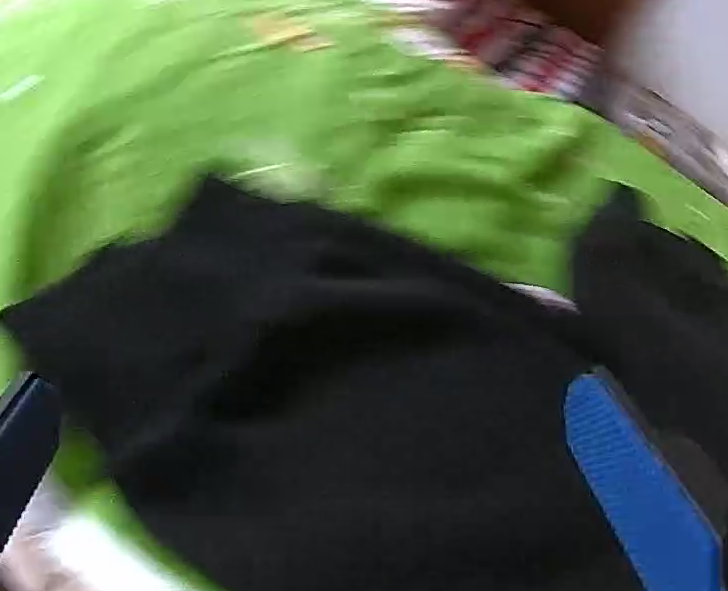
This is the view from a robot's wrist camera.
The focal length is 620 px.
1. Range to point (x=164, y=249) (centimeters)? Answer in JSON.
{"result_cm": 23.6}
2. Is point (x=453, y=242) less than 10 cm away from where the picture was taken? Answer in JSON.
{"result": false}
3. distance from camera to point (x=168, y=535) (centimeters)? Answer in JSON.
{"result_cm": 17.2}
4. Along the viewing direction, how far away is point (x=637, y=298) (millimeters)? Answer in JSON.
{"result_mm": 294}
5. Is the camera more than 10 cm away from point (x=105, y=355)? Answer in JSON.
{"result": true}
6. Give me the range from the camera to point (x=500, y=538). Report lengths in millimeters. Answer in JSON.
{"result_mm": 190}
